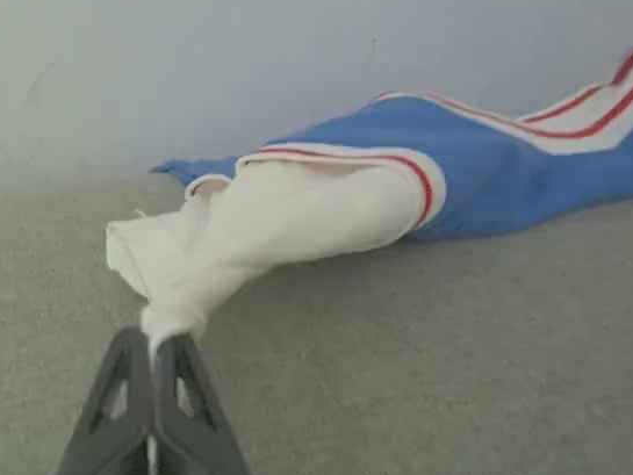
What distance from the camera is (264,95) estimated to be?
414 millimetres

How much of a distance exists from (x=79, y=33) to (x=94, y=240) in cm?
16.0

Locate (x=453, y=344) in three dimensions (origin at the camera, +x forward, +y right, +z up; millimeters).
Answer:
(220, 46, -38)

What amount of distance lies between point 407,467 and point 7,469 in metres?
0.116

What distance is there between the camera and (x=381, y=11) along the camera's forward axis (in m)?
0.408

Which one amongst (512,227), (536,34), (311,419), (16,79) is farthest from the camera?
(536,34)

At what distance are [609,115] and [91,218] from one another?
266 millimetres

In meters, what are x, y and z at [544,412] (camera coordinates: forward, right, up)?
(0.201, 0.070, -0.056)

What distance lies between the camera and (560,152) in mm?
312

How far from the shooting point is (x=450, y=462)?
7.04 inches

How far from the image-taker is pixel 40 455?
0.155 meters

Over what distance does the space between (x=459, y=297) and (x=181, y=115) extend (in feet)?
0.788

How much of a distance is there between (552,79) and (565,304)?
0.317 m

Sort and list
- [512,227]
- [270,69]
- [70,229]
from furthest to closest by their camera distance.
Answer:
[270,69] > [512,227] > [70,229]

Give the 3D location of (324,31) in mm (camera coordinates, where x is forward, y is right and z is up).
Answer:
(401, 4, 136)

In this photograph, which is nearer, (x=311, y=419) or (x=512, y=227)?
(x=311, y=419)

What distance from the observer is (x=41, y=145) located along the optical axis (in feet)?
1.202

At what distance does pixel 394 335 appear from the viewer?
21.9 cm

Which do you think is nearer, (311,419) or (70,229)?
(311,419)

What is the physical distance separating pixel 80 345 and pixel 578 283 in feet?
0.652

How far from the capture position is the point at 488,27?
0.454 meters

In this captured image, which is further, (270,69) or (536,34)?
(536,34)

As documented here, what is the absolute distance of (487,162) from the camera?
25.9cm
